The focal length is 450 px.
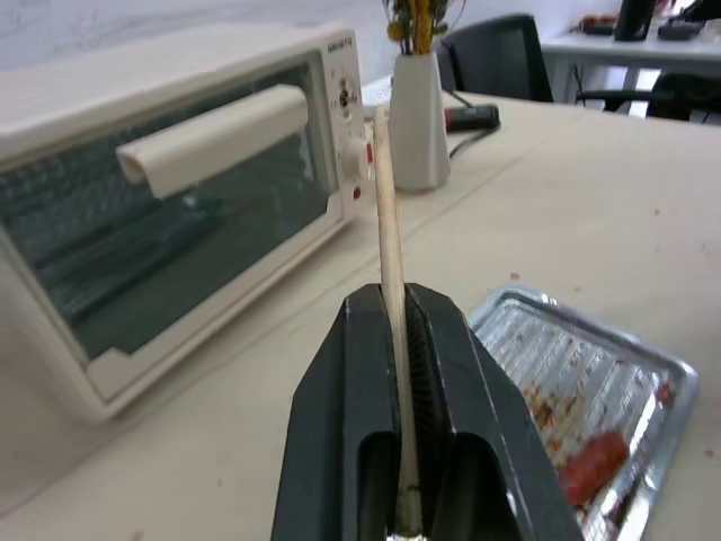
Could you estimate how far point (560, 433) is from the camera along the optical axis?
0.258 metres

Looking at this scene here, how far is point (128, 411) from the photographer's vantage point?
29.8 cm

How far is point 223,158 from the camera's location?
27.3 cm

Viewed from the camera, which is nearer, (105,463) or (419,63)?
(105,463)

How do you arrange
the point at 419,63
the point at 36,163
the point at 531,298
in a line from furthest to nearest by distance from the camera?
the point at 419,63
the point at 531,298
the point at 36,163

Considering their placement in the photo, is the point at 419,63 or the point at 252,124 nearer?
the point at 252,124

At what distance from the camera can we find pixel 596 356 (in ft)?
1.001

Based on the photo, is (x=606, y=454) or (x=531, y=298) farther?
(x=531, y=298)

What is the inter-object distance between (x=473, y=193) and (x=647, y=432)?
1.119 ft

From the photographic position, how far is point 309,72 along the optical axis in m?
0.343

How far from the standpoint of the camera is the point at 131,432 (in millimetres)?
285

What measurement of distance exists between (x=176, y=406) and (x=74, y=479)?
0.223 feet

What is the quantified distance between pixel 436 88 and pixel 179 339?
0.382m

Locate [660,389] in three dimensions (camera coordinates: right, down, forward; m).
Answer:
(0.194, 0.075, 0.278)

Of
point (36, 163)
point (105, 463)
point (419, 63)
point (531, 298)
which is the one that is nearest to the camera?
point (36, 163)

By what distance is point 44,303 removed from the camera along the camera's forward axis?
241 millimetres

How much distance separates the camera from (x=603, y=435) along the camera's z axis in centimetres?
25.2

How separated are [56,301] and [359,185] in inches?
11.03

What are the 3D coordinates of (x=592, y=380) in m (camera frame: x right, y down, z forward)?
(0.155, 0.072, 0.289)

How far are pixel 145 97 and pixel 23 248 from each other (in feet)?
0.331

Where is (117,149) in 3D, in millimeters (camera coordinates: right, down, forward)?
(-131, -67, 242)

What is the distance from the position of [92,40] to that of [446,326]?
0.725 metres

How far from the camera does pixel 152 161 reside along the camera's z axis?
0.241 metres
